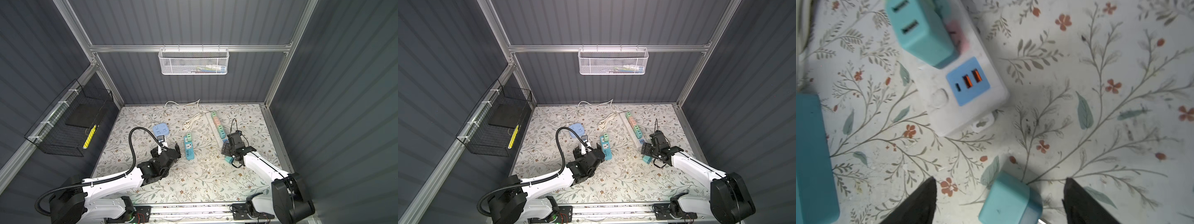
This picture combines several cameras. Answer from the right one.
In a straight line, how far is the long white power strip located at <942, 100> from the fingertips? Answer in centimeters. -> About 8.6 cm.
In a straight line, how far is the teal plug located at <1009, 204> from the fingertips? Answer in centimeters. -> About 4.4 cm.
